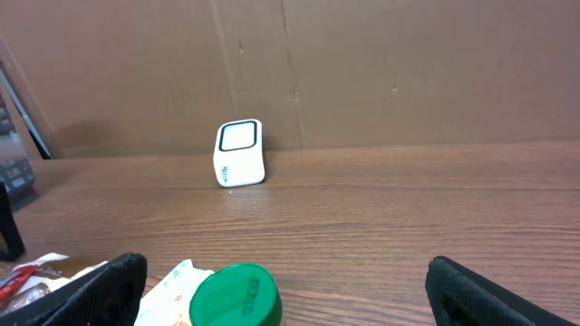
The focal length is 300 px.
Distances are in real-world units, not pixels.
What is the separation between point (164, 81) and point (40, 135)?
1.731 ft

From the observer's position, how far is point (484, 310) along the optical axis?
0.223 ft

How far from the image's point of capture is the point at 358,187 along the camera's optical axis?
475mm

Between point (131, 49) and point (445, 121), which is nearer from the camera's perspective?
point (445, 121)

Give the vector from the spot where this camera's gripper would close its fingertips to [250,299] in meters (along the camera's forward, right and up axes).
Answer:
(0.116, -0.026, -0.064)

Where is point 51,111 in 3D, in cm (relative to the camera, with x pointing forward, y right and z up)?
(83.6, -67.9, 14.3)

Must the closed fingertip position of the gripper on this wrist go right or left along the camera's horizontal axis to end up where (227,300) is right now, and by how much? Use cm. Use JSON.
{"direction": "left", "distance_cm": 4.4}

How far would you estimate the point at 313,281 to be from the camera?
12.61 inches

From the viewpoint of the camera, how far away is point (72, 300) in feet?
0.21

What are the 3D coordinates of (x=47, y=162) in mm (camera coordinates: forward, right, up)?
(872, -718, -3)

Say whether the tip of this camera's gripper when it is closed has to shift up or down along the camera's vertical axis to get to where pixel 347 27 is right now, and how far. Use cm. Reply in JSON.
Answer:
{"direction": "up", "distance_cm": 27.6}

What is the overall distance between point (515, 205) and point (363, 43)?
34.9 centimetres

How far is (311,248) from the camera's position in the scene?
0.37 meters

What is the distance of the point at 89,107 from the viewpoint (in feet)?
2.58

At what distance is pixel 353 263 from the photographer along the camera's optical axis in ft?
1.10

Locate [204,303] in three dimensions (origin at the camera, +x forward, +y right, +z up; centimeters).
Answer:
(21.2, -6.0, -10.3)

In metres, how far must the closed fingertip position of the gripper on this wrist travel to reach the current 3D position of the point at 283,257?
0.28

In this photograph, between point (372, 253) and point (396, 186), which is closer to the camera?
point (372, 253)

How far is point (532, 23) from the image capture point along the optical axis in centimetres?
45.2

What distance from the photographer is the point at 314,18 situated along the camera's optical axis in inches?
21.06

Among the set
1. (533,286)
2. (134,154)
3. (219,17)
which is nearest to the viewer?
(533,286)

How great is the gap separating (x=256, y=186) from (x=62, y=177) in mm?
546

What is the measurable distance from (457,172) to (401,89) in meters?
0.18

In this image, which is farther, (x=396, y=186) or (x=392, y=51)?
(x=392, y=51)

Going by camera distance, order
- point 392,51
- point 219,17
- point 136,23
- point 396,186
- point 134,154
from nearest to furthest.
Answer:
point 396,186, point 392,51, point 219,17, point 136,23, point 134,154

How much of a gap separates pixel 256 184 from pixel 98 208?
303 millimetres

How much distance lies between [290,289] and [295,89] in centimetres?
40.6
